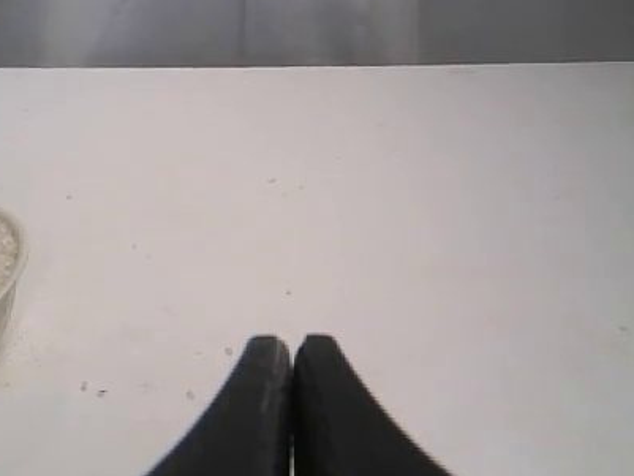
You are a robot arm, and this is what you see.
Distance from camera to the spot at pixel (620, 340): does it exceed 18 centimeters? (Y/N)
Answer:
Y
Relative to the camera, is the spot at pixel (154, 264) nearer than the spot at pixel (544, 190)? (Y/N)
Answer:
Y
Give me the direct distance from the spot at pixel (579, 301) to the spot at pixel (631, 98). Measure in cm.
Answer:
Roughly 28.9 centimeters
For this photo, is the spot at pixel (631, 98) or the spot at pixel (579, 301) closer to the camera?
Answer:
The spot at pixel (579, 301)
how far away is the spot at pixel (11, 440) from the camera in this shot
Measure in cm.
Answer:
Roughly 33.8 centimeters
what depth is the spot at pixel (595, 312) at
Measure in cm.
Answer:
Roughly 42.3 centimeters
